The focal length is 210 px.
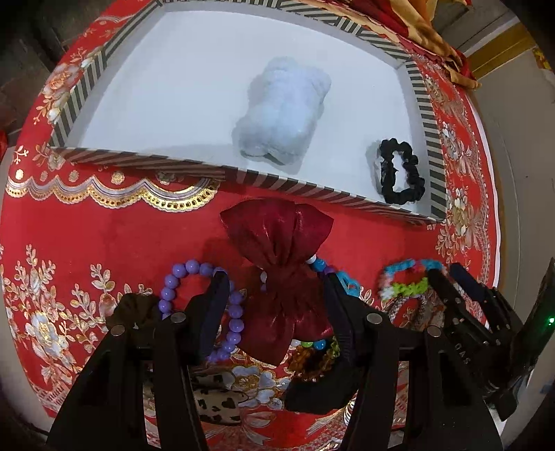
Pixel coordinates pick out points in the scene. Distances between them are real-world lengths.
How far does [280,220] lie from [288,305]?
0.171 feet

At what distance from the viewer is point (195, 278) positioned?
133 mm

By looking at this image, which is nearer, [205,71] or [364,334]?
[364,334]

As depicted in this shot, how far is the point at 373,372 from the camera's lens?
5.0cm

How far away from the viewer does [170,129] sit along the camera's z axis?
0.443ft

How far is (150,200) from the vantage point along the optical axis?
131mm

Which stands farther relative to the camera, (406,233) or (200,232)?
(406,233)

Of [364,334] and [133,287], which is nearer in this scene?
[364,334]

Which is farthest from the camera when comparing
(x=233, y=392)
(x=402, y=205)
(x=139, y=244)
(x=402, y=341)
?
(x=402, y=205)

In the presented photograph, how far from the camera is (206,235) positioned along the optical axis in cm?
13.8

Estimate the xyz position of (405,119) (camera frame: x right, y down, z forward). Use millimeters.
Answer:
(150, -124, 189)

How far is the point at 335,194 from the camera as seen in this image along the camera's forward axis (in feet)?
0.409

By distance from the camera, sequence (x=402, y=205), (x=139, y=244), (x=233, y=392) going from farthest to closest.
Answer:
(x=402, y=205) > (x=139, y=244) > (x=233, y=392)

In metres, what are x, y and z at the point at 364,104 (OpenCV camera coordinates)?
(0.091, -0.124, 0.176)

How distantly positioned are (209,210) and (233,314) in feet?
0.231

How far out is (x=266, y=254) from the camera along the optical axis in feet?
0.414

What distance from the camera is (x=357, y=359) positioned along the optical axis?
0.063m

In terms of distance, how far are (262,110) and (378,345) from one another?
0.132 meters

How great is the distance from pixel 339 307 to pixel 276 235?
0.056m

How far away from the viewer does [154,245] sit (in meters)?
0.130

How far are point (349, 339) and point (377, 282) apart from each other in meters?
0.111

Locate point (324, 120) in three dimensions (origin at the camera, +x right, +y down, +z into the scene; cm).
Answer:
(4.3, -9.0, 16.3)

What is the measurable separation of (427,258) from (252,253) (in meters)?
0.183
